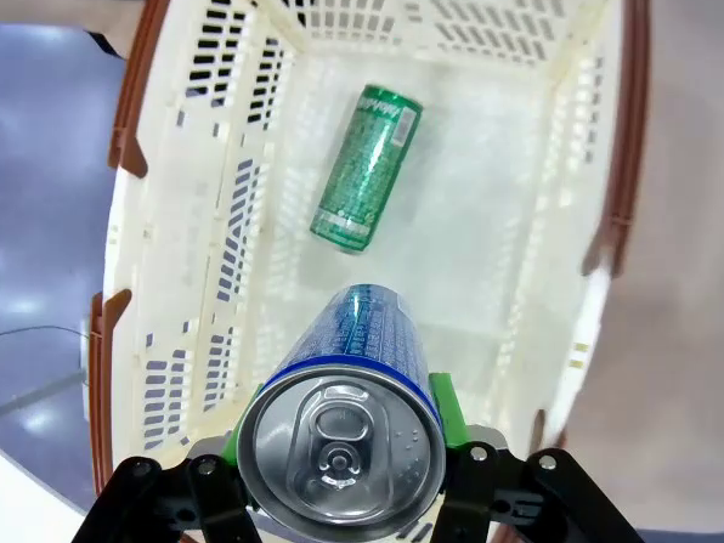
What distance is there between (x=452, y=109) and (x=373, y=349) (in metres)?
0.29

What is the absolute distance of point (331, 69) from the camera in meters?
0.37

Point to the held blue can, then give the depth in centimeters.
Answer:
(357, 384), 10.8 centimeters

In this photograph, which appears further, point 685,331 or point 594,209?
point 685,331

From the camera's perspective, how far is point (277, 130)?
37.8 cm

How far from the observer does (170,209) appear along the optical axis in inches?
10.19

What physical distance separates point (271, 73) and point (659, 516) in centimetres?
57.8

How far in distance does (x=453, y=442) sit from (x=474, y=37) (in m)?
0.28

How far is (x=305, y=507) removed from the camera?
10.5cm

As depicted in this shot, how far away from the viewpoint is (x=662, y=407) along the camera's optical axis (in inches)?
13.13

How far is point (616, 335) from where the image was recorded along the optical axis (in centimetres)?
34.0

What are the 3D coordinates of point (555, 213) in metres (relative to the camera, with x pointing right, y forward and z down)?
(0.126, 0.267, -0.038)

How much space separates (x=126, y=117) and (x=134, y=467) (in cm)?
18.2

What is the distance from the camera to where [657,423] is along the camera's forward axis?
335mm

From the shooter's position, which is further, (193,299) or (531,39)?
(193,299)

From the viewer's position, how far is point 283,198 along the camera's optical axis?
1.297 ft

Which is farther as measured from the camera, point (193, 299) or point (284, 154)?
point (284, 154)

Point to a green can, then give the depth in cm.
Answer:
(366, 167), 33.0 cm

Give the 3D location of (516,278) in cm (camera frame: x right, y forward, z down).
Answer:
(13.0, 35.5, 0.6)
